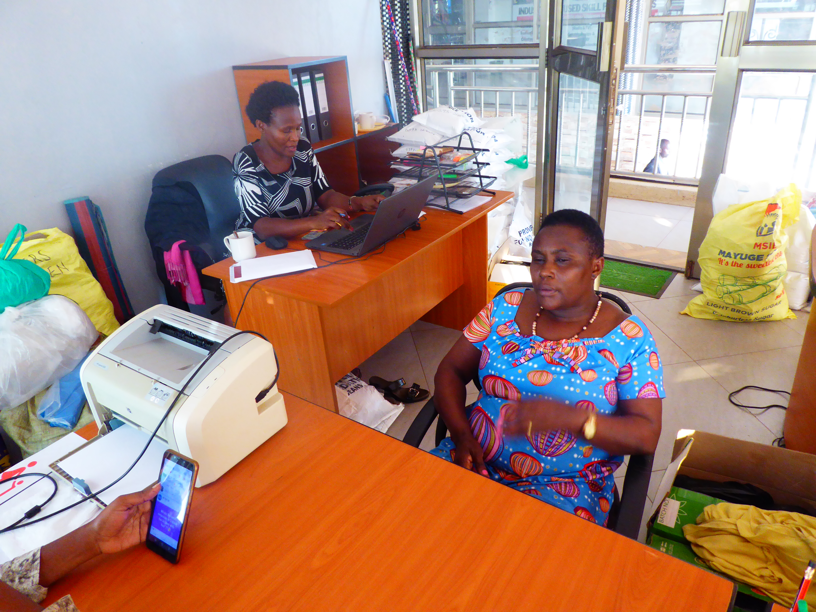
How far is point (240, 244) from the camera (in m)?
2.11
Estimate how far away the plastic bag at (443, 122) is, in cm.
302.9
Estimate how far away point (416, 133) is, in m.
3.05
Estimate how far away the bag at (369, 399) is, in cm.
232.1
